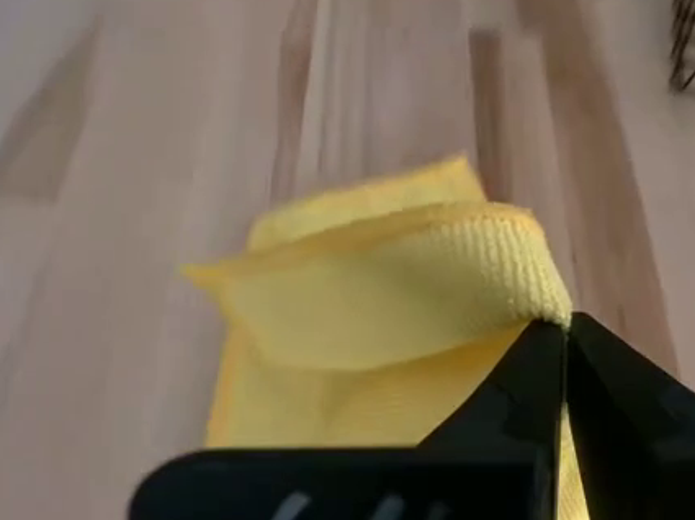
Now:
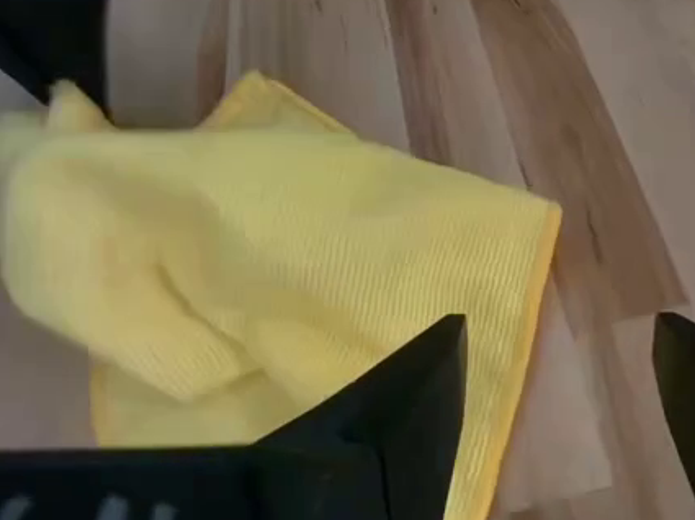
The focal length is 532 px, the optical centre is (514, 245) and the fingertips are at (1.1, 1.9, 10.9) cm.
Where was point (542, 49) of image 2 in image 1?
[600, 154]
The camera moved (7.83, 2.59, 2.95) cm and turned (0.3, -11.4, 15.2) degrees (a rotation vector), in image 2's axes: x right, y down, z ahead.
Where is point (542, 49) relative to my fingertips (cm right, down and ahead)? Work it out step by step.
In image 1: (600, 154)
Lens distortion: small
Without the rotation = (600, 154) rotated by (-0.3, 11.4, -15.2) degrees = (684, 118)
Disparity in x = 684 − 542 = 142 px
Pixels from centre = 684 − 514 = 170 px
Depth = (focal length × move right − pixels from centre × move ahead) ÷ disparity = (532 × 7.83 − 170 × 2.95) ÷ 142 = (4165.56 − 501.5) ÷ 142 = 3664.06 ÷ 142 = 25.8 cm
Right of the camera = (x − centre x) × depth ÷ focal length = (542 − 514) × 25.8 ÷ 532 = 1.4 cm
Down from the camera = (y − centre y) × depth ÷ focal length = (49 − 245) × 25.8 ÷ 532 = -9.5 cm
From the fingertips = (right, down, depth) − fingertips = (1.4, -9.5, 25.8) − (1.1, 1.9, 10.9) = (0.3, -11.4, 14.9) cm
Would the fingertips close on that exact spot? no
